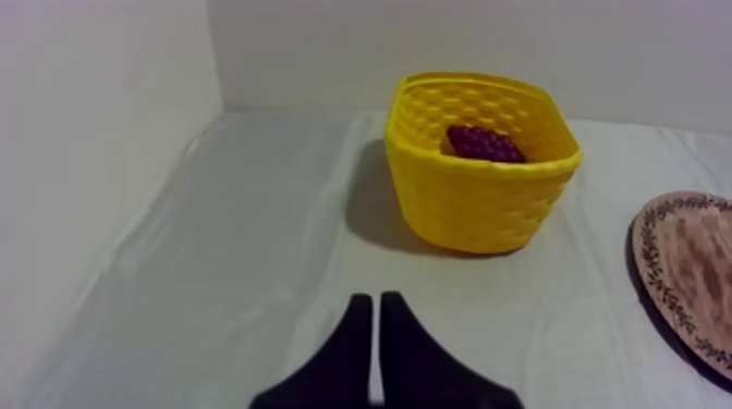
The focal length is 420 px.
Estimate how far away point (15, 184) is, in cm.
27.6
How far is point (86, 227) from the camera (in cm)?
38.4
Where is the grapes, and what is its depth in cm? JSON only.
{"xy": [485, 144], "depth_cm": 49.2}
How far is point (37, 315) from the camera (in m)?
0.30
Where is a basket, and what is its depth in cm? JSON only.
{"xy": [479, 174], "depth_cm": 32.9}
